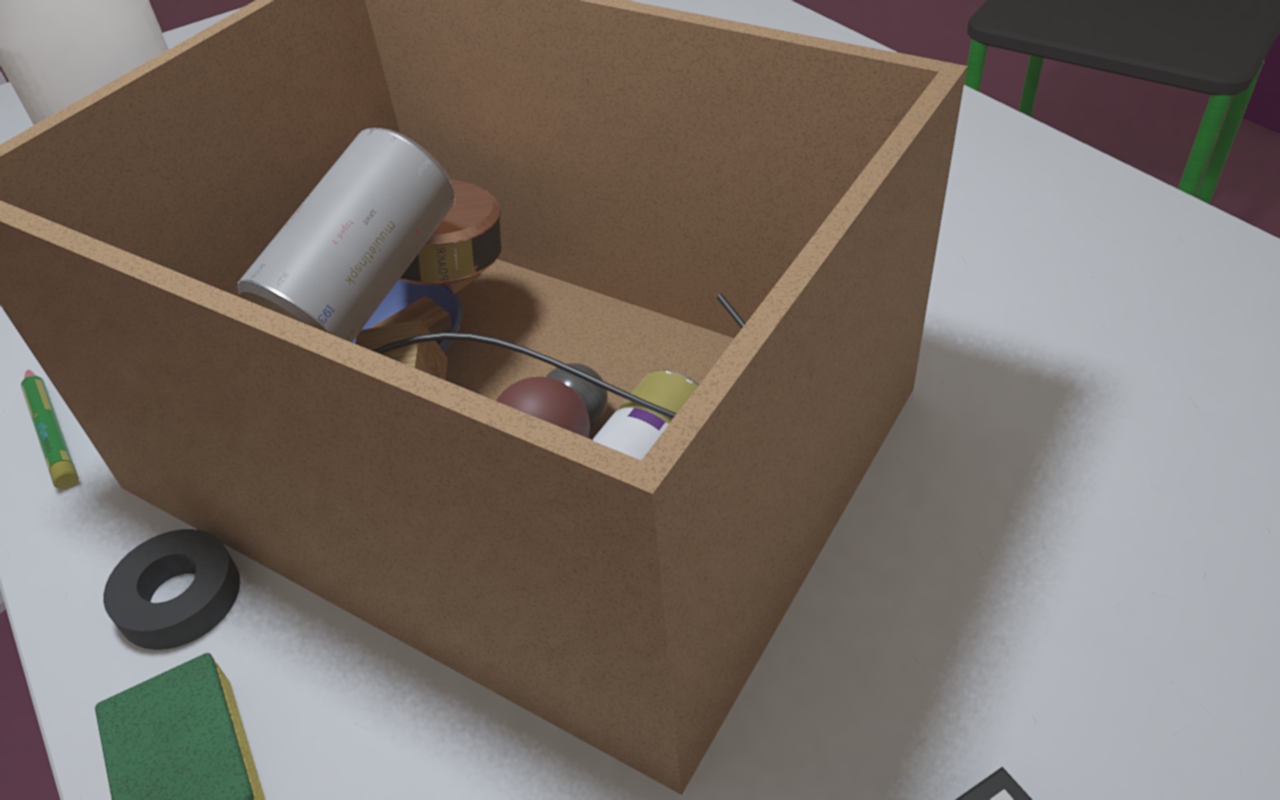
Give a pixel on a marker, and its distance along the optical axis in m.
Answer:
(49, 432), 0.660 m

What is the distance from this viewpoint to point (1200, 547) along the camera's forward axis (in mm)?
555

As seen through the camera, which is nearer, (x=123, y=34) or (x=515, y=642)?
(x=515, y=642)

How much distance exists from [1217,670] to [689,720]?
0.267 m

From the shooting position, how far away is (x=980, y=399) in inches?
25.29

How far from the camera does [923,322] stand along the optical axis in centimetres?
60.9

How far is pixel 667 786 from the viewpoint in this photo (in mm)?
481

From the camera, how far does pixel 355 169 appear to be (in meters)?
0.563

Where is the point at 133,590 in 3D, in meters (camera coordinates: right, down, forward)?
(-0.276, 0.104, 0.561)

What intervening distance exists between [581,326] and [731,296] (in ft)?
0.363

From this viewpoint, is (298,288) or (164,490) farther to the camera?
(164,490)

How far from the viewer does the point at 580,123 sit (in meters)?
0.640

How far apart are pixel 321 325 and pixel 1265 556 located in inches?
20.24

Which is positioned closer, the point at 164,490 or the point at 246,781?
the point at 246,781

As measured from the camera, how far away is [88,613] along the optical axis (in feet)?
1.888

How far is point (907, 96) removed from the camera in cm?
51.2

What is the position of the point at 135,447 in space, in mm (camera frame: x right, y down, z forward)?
(-280, 26, 572)

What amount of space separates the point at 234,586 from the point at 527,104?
1.113 feet
